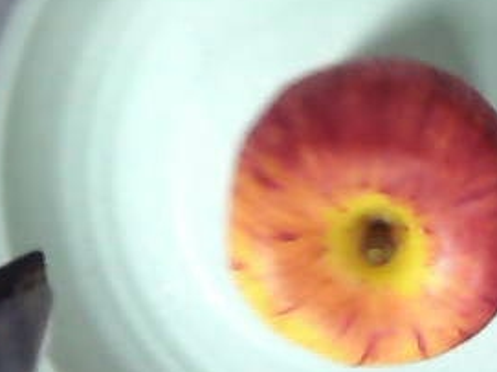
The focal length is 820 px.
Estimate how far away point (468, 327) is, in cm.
17.6
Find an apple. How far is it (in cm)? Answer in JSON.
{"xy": [378, 209], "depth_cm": 16.9}
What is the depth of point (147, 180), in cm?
24.0
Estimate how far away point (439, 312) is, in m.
0.17
